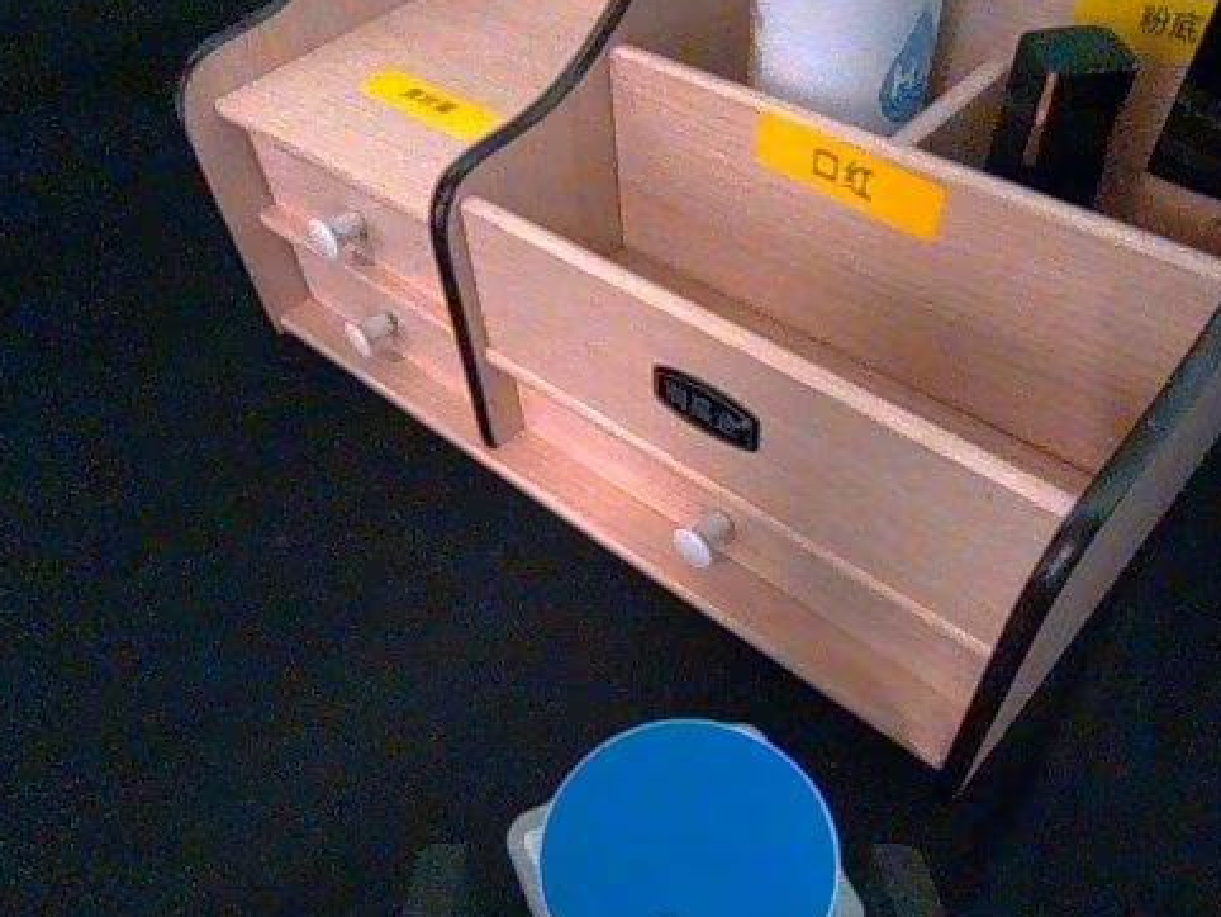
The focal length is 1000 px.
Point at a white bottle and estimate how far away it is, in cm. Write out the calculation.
Location: (844, 16)
Edge pixels: (758, 38), (933, 43)
Span in pixels = sqrt((933 - 758)^2 + (43 - 38)^2) = 175 px
Actual span: about 4.1 cm
Distance from the camera = focal length * actual span / span in pixels = 1000 * 4.1 / 175 = 23.4 cm
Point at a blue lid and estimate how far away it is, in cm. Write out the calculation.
Location: (687, 857)
Edge pixels: (544, 845), (837, 887)
Span in pixels = sqrt((837 - 544)^2 + (887 - 845)^2) = 296 px
Actual span: about 5.1 cm
Distance from the camera = focal length * actual span / span in pixels = 1000 * 5.1 / 296 = 17.2 cm
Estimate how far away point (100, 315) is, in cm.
37.2
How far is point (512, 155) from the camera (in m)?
0.248
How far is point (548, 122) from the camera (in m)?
0.252
